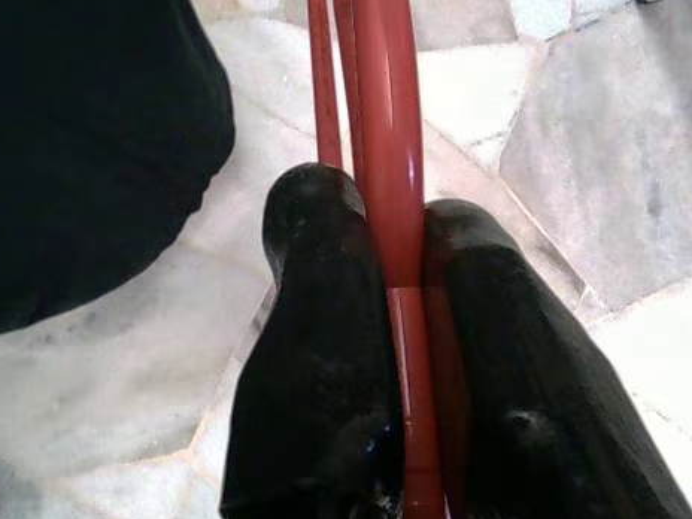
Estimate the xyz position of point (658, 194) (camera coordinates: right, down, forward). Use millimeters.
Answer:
(344, -72, 682)

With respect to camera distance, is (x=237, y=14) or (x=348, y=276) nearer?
(x=348, y=276)

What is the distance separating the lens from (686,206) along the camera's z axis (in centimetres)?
67.9

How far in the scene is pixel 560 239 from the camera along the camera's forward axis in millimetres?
673

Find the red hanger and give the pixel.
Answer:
(385, 100)

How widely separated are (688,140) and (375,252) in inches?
28.85

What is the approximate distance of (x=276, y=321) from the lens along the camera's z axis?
0.216 feet

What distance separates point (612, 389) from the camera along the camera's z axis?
0.063 metres

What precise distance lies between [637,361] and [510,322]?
66.2cm

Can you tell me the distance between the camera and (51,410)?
65.4 cm

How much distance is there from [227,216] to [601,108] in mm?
448

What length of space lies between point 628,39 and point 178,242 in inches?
22.73

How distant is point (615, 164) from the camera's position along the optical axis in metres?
0.689

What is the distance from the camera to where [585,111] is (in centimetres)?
70.2

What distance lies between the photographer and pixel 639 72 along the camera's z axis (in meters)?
0.710

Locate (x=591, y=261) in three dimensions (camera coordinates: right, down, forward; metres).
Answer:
(0.266, 0.002, 0.669)

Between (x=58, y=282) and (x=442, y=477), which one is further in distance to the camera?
(x=58, y=282)

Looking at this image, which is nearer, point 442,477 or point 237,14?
point 442,477
